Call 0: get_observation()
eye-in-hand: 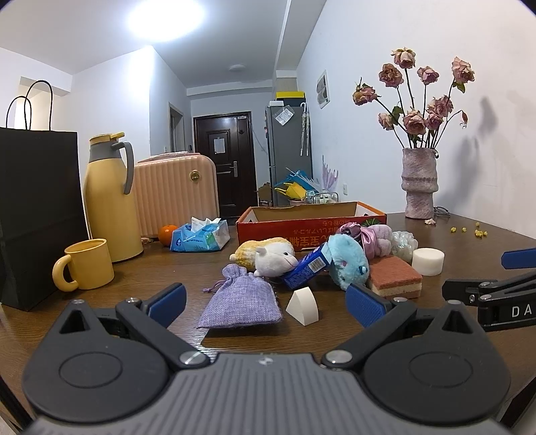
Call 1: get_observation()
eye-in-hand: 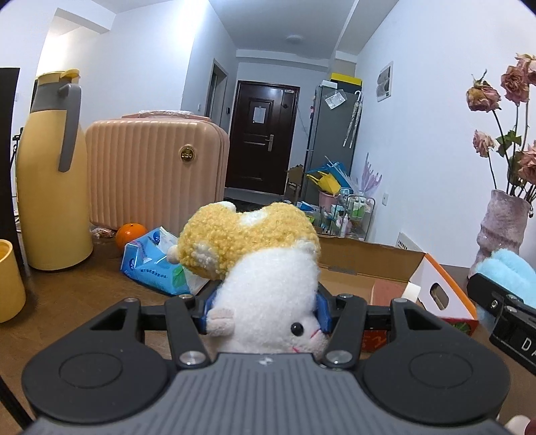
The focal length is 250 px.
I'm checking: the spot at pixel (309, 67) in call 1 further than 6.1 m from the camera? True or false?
False
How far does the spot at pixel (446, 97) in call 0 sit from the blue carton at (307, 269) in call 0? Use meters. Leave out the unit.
0.75
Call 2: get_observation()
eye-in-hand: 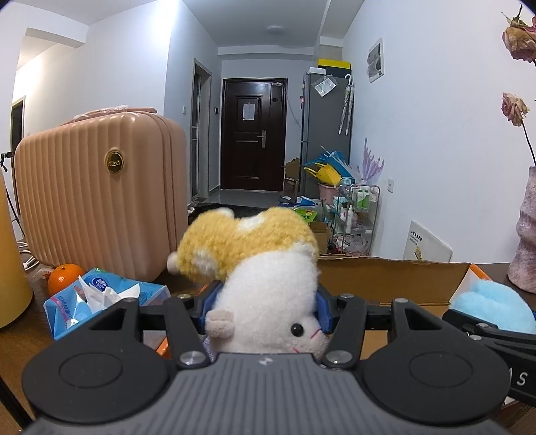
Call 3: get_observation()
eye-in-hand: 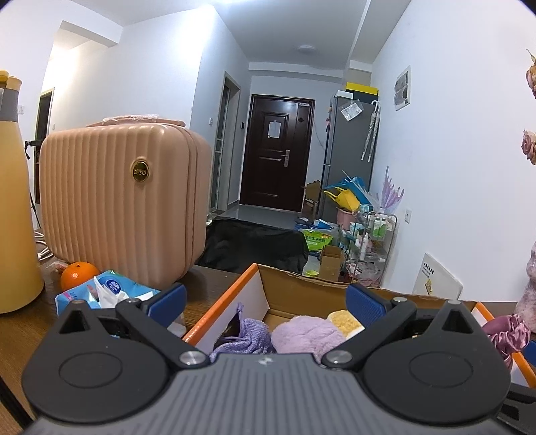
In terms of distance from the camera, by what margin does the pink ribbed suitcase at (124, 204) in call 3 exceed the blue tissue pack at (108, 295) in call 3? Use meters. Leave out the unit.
0.08
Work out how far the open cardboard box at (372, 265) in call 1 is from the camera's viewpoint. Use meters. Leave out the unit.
0.44
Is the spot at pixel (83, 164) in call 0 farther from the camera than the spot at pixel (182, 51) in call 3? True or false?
True
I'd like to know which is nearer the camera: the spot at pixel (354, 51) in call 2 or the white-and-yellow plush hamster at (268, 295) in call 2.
white-and-yellow plush hamster at (268, 295) in call 2
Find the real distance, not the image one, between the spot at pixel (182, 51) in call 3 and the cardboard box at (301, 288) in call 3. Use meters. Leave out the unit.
2.87
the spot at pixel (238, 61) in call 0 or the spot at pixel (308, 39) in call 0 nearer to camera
spot at pixel (308, 39) in call 0
